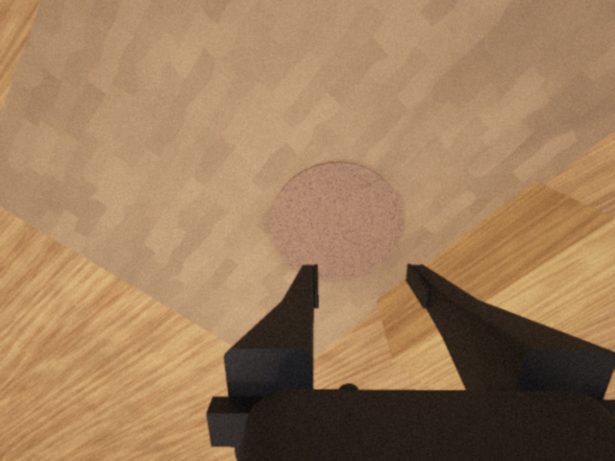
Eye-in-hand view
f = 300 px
depth of the block near (513, 271)
Around 17.9 cm.
Give me the depth of pixel (545, 300).
The depth is 17.9 cm.
Pixel (151, 421) — depth?
I'd say 36.4 cm.
